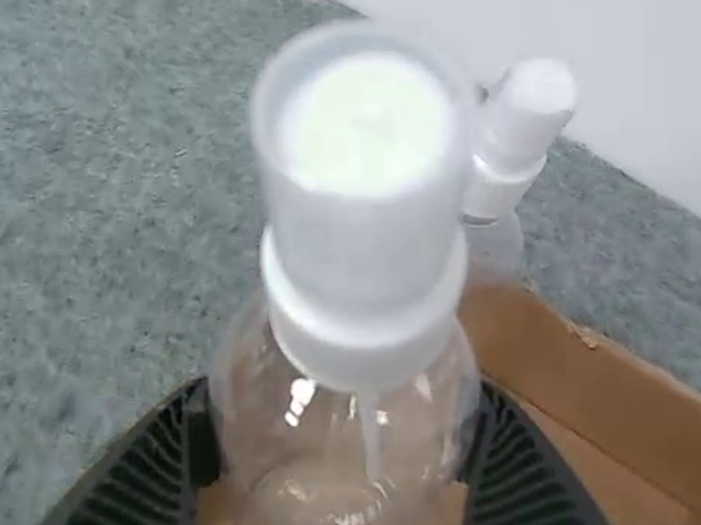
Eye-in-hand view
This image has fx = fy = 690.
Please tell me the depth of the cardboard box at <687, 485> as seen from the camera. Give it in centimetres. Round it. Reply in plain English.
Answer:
The camera is 25 centimeters from the cardboard box at <687, 485>.
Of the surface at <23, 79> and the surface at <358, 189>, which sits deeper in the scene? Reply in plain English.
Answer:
The surface at <23, 79> lies farther out.
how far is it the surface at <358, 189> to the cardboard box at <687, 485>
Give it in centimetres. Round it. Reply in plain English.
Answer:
About 24 centimeters.
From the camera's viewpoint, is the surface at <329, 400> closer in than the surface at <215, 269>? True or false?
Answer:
True.
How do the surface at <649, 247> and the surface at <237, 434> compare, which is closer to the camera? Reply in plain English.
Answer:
That's the surface at <237, 434>.
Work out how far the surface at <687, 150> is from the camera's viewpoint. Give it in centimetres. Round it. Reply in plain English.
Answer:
34 centimeters, roughly.
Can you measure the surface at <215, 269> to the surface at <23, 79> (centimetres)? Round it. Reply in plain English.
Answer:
Roughly 15 centimeters in a straight line.
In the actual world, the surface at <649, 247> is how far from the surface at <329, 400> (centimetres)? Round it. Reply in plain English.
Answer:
Looks like 27 centimeters.
